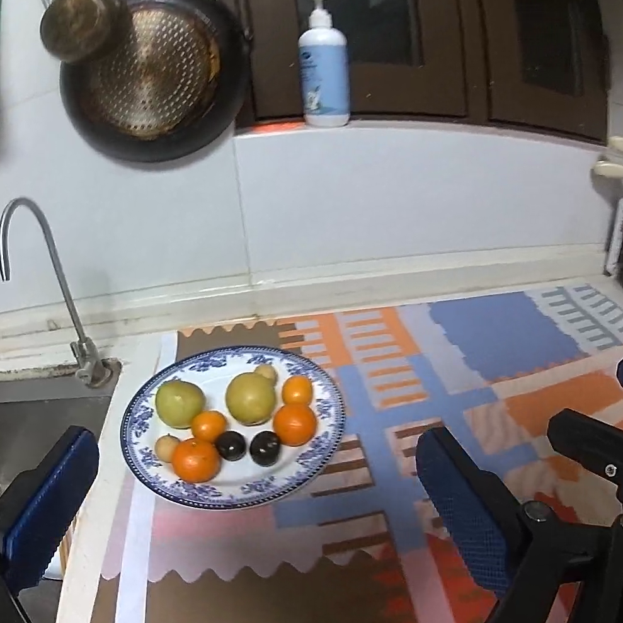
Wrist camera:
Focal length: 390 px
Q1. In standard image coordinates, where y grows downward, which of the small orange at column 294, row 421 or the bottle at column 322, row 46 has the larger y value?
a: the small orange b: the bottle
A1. a

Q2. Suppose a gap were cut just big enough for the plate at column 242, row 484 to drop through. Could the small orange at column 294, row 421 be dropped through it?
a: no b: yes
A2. b

